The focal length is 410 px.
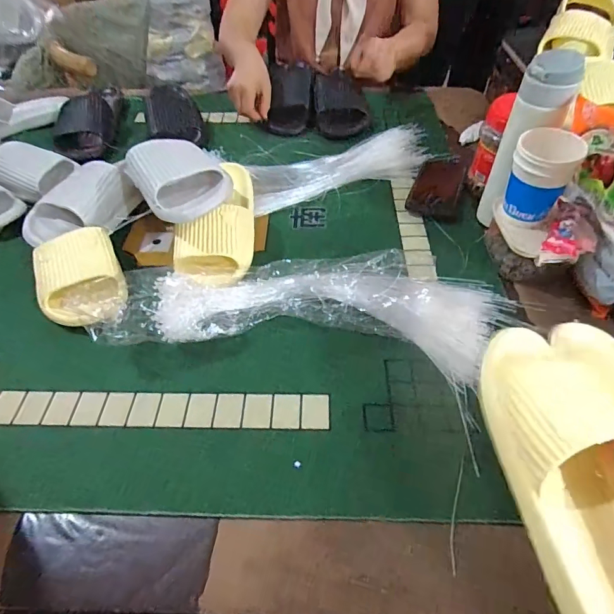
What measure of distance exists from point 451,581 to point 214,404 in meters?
0.275

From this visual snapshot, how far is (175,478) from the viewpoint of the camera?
0.406 metres

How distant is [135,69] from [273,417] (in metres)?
1.510

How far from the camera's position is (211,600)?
0.343 meters

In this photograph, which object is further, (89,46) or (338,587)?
(89,46)

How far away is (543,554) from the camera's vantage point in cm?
28.7

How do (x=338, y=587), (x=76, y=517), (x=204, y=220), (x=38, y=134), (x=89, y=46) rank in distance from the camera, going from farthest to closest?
(x=89, y=46) > (x=38, y=134) > (x=204, y=220) > (x=76, y=517) > (x=338, y=587)

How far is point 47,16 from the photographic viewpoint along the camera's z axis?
115.3 centimetres

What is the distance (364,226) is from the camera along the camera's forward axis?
649 millimetres

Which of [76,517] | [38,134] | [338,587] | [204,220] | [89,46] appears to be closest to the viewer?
[338,587]

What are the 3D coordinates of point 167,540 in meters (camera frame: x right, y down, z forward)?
(-0.126, 0.210, 0.372)

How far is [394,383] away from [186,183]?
1.247ft

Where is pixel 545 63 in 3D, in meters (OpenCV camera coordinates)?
(0.271, -0.277, 0.471)

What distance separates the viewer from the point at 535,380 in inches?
13.22

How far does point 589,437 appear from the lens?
0.966 ft

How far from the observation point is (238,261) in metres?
0.573

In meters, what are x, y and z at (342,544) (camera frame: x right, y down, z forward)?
(0.032, 0.209, 0.365)

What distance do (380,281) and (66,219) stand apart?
1.563ft

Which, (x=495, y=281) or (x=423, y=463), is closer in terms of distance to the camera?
(x=423, y=463)

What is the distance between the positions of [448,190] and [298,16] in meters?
0.650

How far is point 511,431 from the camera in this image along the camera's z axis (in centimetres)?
31.8

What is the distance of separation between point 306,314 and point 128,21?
4.762 ft

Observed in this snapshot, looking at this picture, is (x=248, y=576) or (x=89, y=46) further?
(x=89, y=46)
